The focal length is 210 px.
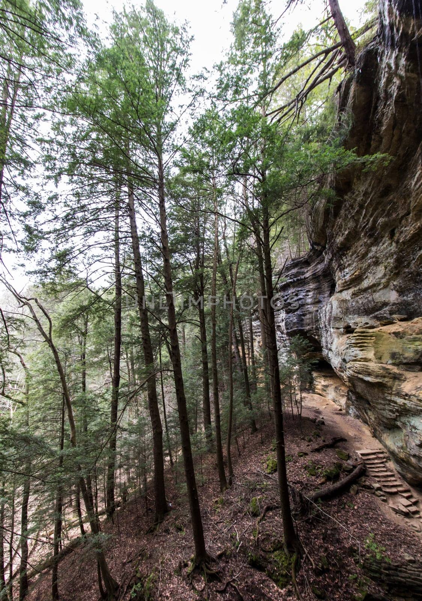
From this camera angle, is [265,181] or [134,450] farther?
[134,450]

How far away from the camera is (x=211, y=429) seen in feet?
30.0

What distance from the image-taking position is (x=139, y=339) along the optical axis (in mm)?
7461

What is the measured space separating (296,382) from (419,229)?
7400 millimetres

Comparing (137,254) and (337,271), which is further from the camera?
(337,271)

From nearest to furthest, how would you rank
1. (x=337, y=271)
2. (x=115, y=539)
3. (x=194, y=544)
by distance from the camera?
(x=194, y=544)
(x=115, y=539)
(x=337, y=271)

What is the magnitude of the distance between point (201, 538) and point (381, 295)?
7398 millimetres

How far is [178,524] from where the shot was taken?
5.54m

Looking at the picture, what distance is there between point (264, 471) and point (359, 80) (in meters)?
11.1

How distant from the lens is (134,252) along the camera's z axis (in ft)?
20.6

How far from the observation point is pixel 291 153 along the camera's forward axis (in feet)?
11.3

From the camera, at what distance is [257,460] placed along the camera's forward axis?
741cm

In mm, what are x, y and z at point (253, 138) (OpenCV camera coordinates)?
(726, -2762, 3512)

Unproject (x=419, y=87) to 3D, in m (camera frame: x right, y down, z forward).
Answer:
(4.34, -4.43, 4.29)

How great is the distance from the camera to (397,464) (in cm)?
572

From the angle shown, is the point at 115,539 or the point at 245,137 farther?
the point at 115,539

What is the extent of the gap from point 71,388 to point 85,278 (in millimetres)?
4485

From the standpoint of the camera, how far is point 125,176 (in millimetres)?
4809

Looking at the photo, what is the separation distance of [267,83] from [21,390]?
39.8 feet

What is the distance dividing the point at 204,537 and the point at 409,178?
9807mm

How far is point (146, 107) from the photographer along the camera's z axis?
3.28 m

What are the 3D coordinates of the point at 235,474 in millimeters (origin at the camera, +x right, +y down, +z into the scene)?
(821, 5891, 6988)

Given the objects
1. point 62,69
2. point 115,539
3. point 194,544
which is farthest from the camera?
point 115,539
